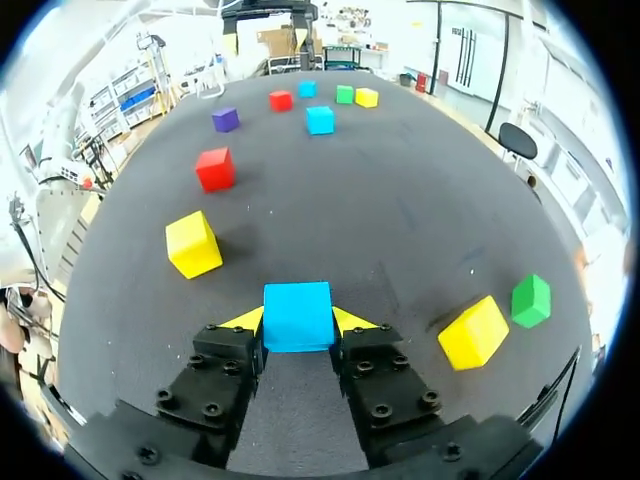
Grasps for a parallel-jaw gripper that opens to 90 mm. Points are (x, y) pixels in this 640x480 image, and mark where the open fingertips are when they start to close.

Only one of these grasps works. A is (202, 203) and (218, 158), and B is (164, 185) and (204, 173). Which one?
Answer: A

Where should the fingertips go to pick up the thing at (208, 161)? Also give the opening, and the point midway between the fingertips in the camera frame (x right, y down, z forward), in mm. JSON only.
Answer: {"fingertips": [[195, 181], [243, 170]], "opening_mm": 53, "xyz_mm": [-88, -57, 196]}

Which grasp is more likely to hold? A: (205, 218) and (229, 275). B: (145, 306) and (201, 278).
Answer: A

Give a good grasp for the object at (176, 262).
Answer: [[170, 265], [230, 238]]

